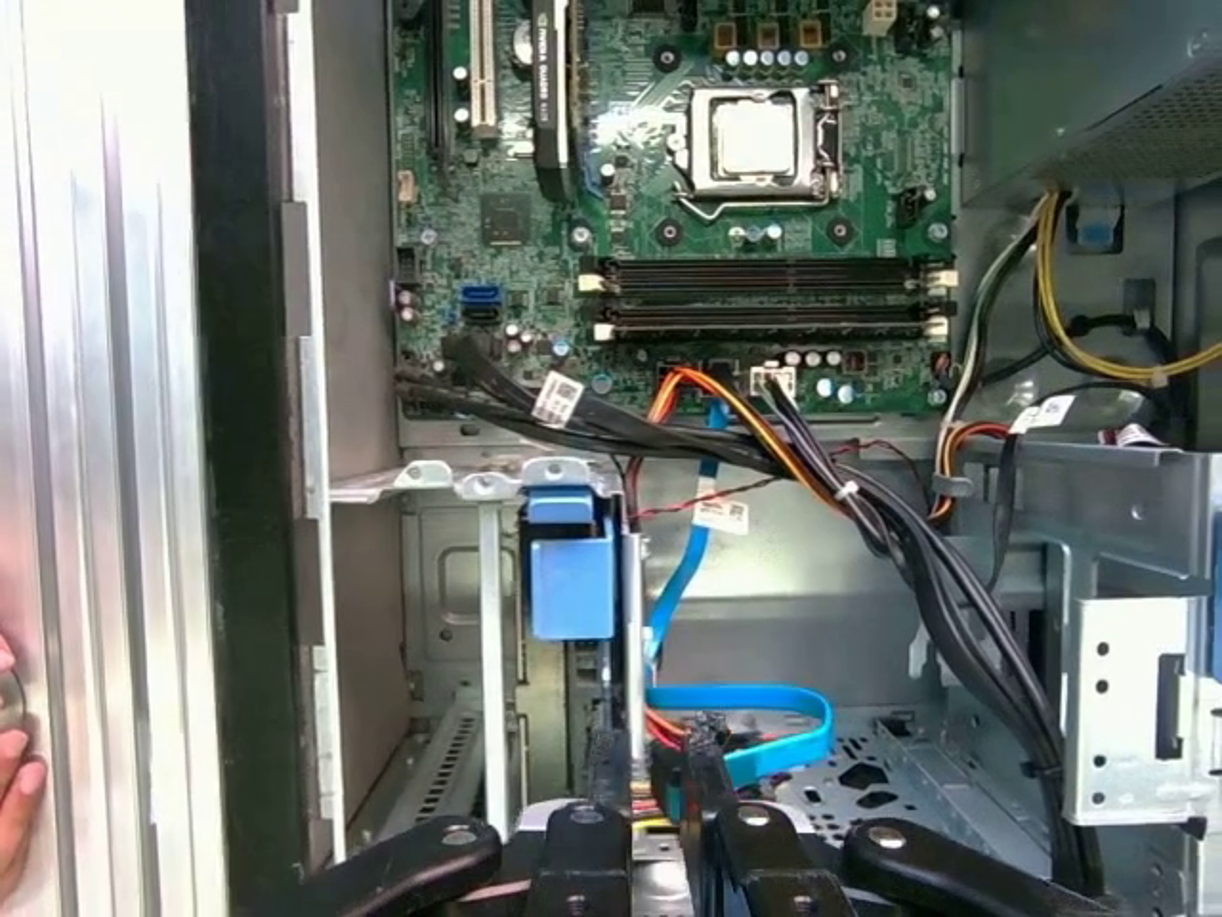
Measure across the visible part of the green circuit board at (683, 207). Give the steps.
Physical size ≈ 24.2 cm
Endpoints: (398, 207), (951, 207)
Size in pixels = 951 − 398 = 553 px
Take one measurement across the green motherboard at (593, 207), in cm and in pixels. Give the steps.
Physical size ≈ 24.2 cm
Endpoints: (398, 207), (951, 207)
Size in pixels = 951 − 398 = 553 px
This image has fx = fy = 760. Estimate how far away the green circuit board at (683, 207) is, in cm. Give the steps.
Depth = focal length × physical size ÷ size in pixels = 760 × 24.2 ÷ 553 = 33.3 cm
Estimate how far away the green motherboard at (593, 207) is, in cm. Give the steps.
Depth = focal length × physical size ÷ size in pixels = 760 × 24.2 ÷ 553 = 33.3 cm
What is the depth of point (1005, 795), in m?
0.29
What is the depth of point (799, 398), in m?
0.33
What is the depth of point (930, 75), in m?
0.33
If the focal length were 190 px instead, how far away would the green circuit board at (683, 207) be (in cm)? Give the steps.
Depth = focal length × physical size ÷ size in pixels = 190 × 24.2 ÷ 553 = 8.3 cm
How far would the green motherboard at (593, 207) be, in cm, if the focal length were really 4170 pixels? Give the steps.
Depth = focal length × physical size ÷ size in pixels = 4170 × 24.2 ÷ 553 = 182.5 cm
